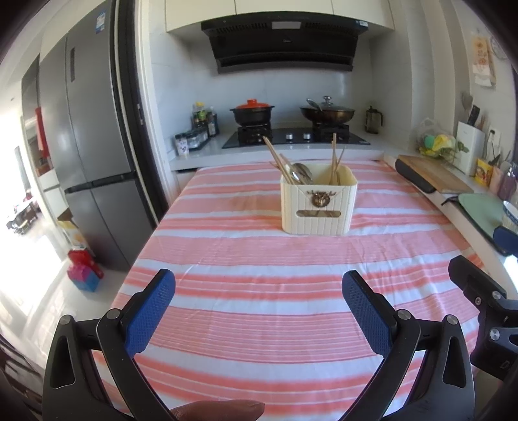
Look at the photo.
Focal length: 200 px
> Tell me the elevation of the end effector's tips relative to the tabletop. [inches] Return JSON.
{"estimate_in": 7.6}
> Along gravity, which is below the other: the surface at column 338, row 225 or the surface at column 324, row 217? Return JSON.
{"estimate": "surface at column 338, row 225"}
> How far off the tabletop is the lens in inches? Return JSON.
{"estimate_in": 11.6}
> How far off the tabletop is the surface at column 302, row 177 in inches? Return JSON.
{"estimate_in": 3.7}
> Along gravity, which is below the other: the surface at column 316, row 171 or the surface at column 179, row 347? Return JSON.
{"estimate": "surface at column 179, row 347"}
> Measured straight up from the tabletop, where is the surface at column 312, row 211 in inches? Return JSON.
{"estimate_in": 2.4}
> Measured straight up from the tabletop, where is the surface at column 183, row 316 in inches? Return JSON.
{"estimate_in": 0.0}
